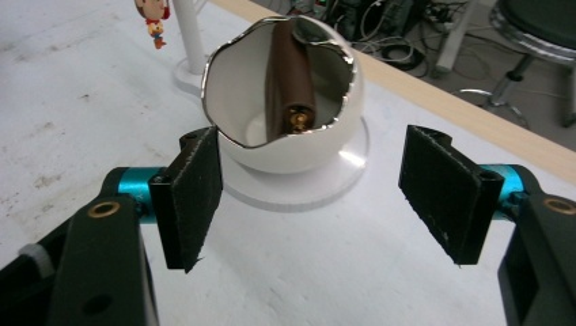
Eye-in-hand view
So how far away from us is the brown wallet-like case in this picture?
Answer: Along the camera's viewing axis, the brown wallet-like case is 217 millimetres out.
